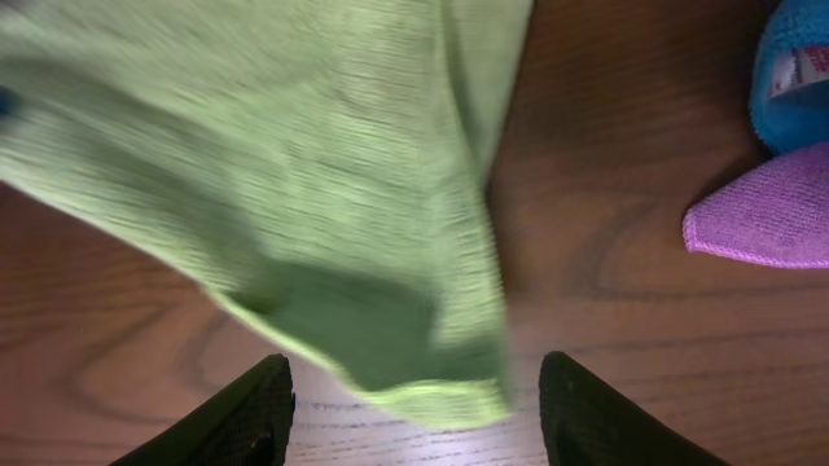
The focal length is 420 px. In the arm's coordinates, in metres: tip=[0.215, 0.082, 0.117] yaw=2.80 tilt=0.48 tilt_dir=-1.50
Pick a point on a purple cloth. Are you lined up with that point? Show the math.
Purple cloth: at (758, 224)
Where the gripper would land: (458, 304)
Error right in the picture ≈ 0.129 m
Error up in the picture ≈ 0.040 m
Picture right, in the arm's axes = (cos(yaw), sin(yaw)) = (cos(2.80), sin(2.80)) = (-0.942, 0.335)
Picture up, in the arm's axes = (-sin(yaw), cos(yaw)) = (-0.335, -0.942)
Move = error right · picture right + error up · picture up = 0.129 · (-0.942, 0.335) + 0.040 · (-0.335, -0.942) = (-0.135, 0.006) m
Goal = tip + move = (0.215, 0.082) + (-0.135, 0.006) = (0.080, 0.088) m
Length of the move = √((-0.135)² + 0.006²) = 0.135 m
Lined up (within 0.02 m)? 0.135 ≥ 0.02, so no
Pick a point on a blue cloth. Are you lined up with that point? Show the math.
Blue cloth: at (790, 124)
Where the gripper would land: (458, 304)
Error right in the picture ≈ 0.144 m
Error up in the picture ≈ 0.083 m
Picture right, in the arm's axes = (cos(yaw), sin(yaw)) = (cos(2.80), sin(2.80)) = (-0.942, 0.335)
Picture up, in the arm's axes = (-sin(yaw), cos(yaw)) = (-0.335, -0.942)
Move = error right · picture right + error up · picture up = 0.144 · (-0.942, 0.335) + 0.083 · (-0.335, -0.942) = (-0.163, -0.030) m
Goal = tip + move = (0.215, 0.082) + (-0.163, -0.030) = (0.052, 0.052) m
Length of the move = √((-0.163)² + (-0.030)²) = 0.166 m
Lined up (within 0.02 m)? 0.166 ≥ 0.02, so no
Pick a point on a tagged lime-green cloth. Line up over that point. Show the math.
Tagged lime-green cloth: at (261, 133)
Where the gripper would land: (458, 304)
Error right in the picture ≈ -0.110 m
Error up in the picture ≈ 0.089 m
Picture right, in the arm's axes = (cos(yaw), sin(yaw)) = (cos(2.80), sin(2.80)) = (-0.942, 0.335)
Picture up, in the arm's axes = (-sin(yaw), cos(yaw)) = (-0.335, -0.942)
Move = error right · picture right + error up · picture up = -0.110 · (-0.942, 0.335) + 0.089 · (-0.335, -0.942) = (0.074, -0.121) m
Goal = tip + move = (0.215, 0.082) + (0.074, -0.121) = (0.289, -0.039) m
Length of the move = √(0.074² + (-0.121)²) = 0.142 m
Lined up before moving (within 0.02 m)? 0.142 ≥ 0.02, so no
